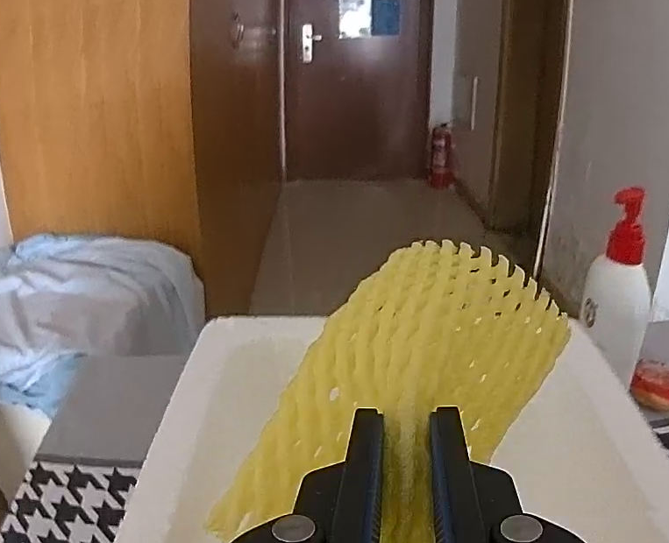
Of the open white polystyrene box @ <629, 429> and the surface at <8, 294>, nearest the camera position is the open white polystyrene box @ <629, 429>.
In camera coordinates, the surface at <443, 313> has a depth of 0.140m.
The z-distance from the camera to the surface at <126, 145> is 1.291m.
